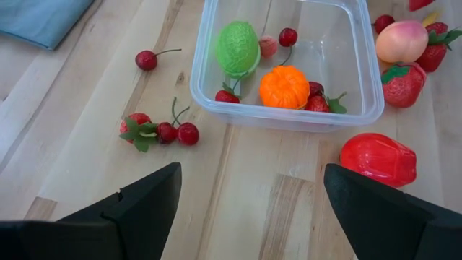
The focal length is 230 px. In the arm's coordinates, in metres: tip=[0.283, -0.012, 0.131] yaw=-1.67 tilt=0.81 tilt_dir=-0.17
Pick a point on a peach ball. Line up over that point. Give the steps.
Peach ball: at (402, 40)
Where the gripper would land: (234, 211)
Gap right in the image ≈ 0.193 m
Gap up in the image ≈ 0.182 m
Image right, in the arm's axes = (cos(yaw), sin(yaw)) = (cos(-1.67), sin(-1.67)) = (-0.099, -0.995)
Image up, in the arm's axes = (-sin(yaw), cos(yaw)) = (0.995, -0.099)
Move = gap right * image right + gap up * image up = 0.193 * (-0.099, -0.995) + 0.182 * (0.995, -0.099) = (0.162, -0.210) m
Goal = tip + move = (0.283, -0.012) + (0.162, -0.210) = (0.445, -0.222) m
Length of the move = sqrt(0.162^2 + (-0.210)^2) = 0.265 m
Lined up before moving (within 0.02 m)? 0.265 >= 0.02, so no
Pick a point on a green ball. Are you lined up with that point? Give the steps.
Green ball: at (237, 46)
Where the gripper would land: (234, 211)
Gap right in the image ≈ 0.000 m
Gap up in the image ≈ 0.153 m
Image right, in the arm's axes = (cos(yaw), sin(yaw)) = (cos(-1.67), sin(-1.67)) = (-0.099, -0.995)
Image up, in the arm's axes = (-sin(yaw), cos(yaw)) = (0.995, -0.099)
Move = gap right * image right + gap up * image up = 0.000 * (-0.099, -0.995) + 0.153 * (0.995, -0.099) = (0.152, -0.015) m
Goal = tip + move = (0.283, -0.012) + (0.152, -0.015) = (0.435, -0.027) m
Length of the move = sqrt(0.152^2 + (-0.015)^2) = 0.153 m
Lined up (within 0.02 m)? 0.153 >= 0.02, so no
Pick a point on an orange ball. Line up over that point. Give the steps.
Orange ball: at (283, 87)
Where the gripper would land: (234, 211)
Gap right in the image ≈ 0.046 m
Gap up in the image ≈ 0.112 m
Image right, in the arm's axes = (cos(yaw), sin(yaw)) = (cos(-1.67), sin(-1.67)) = (-0.099, -0.995)
Image up, in the arm's axes = (-sin(yaw), cos(yaw)) = (0.995, -0.099)
Move = gap right * image right + gap up * image up = 0.046 * (-0.099, -0.995) + 0.112 * (0.995, -0.099) = (0.107, -0.057) m
Goal = tip + move = (0.283, -0.012) + (0.107, -0.057) = (0.390, -0.069) m
Length of the move = sqrt(0.107^2 + (-0.057)^2) = 0.121 m
Lined up before moving (within 0.02 m)? 0.121 >= 0.02, so no
